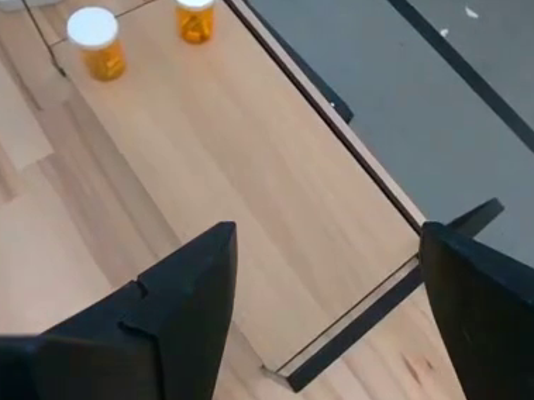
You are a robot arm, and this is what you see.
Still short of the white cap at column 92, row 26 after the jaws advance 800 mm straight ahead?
No.
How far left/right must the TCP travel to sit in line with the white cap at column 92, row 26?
197 mm left.
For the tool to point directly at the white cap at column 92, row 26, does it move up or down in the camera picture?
Up.
